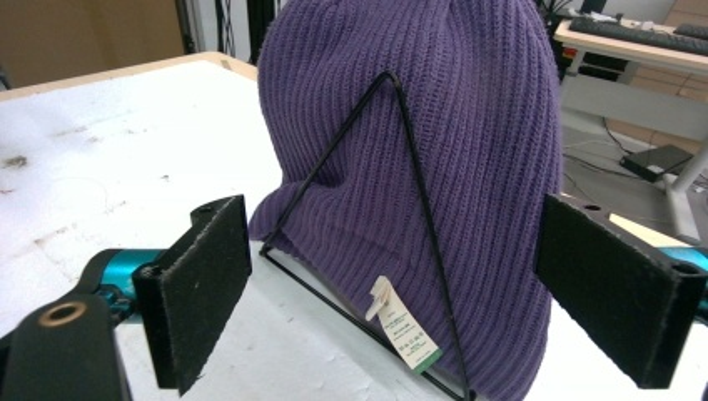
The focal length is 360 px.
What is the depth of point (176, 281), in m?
0.07
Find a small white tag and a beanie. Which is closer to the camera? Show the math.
Small white tag: at (419, 351), depth ≈ 20.8 cm
Beanie: at (463, 49), depth ≈ 16.7 cm
Depths: 16.7 < 20.8
Closer: beanie
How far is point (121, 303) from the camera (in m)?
0.07
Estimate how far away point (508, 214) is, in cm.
17.4
